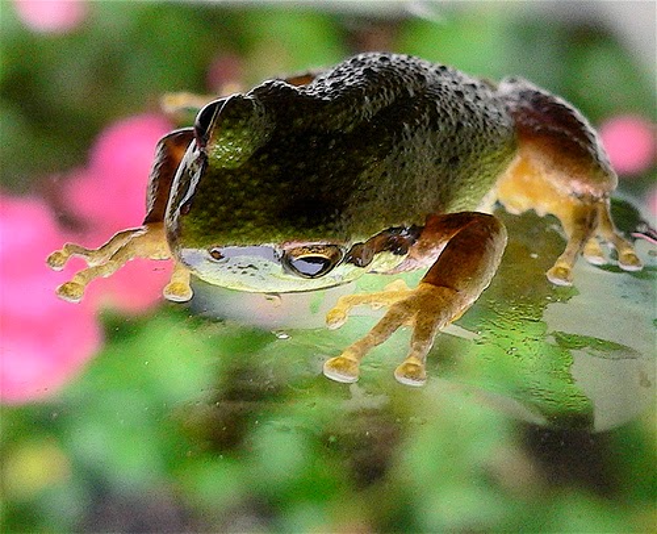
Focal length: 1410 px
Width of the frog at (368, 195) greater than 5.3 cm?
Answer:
no
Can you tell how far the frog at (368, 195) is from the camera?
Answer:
3.7 in from the camera.
